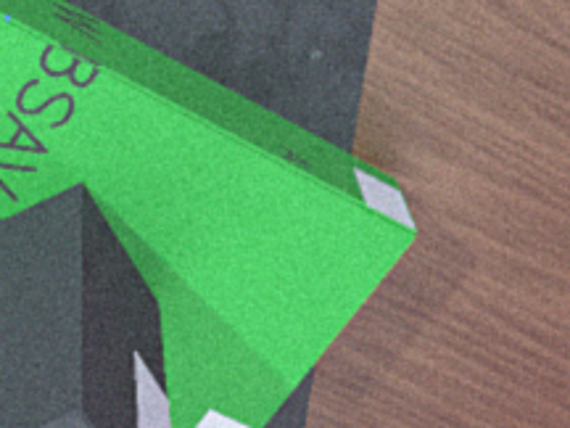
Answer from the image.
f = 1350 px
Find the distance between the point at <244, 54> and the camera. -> ~0.316m.
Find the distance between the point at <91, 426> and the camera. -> ~0.230m.
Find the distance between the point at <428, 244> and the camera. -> ~0.350m.
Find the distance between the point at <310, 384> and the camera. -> ~0.367m.
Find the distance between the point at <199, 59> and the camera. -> ~0.315m.
